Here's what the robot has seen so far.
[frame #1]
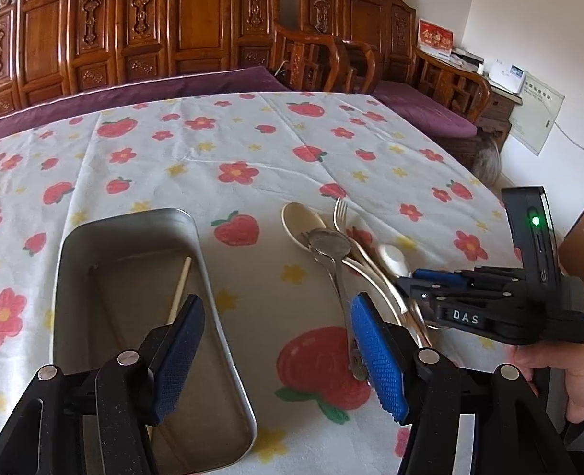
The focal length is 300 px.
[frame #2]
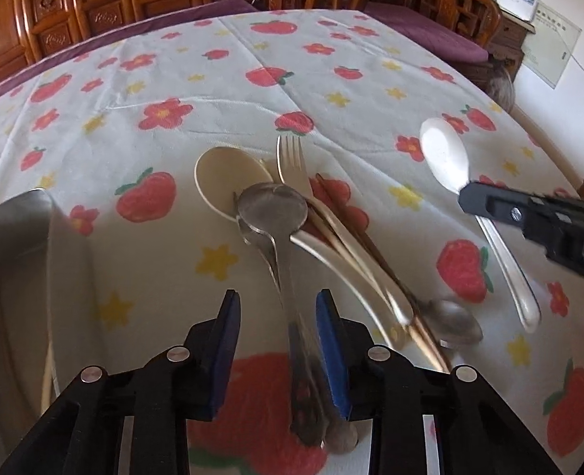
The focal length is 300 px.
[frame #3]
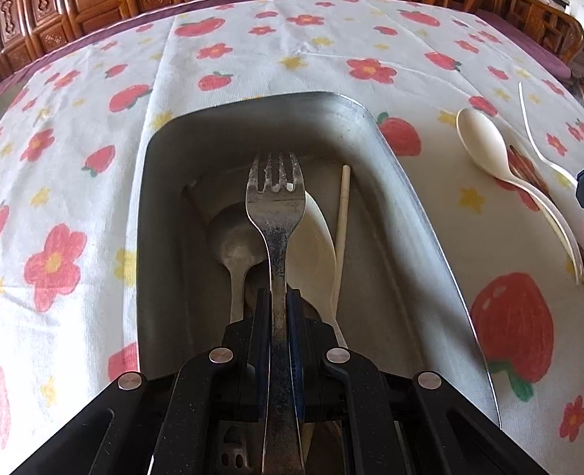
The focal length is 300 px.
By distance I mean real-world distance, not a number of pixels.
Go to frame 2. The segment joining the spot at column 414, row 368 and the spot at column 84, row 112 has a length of 14.9 inches.
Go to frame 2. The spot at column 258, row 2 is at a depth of 30.7 inches.
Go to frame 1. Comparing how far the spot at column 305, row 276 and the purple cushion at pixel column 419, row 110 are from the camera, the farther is the purple cushion at pixel column 419, row 110.
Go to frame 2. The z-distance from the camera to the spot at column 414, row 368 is 2.7 inches.
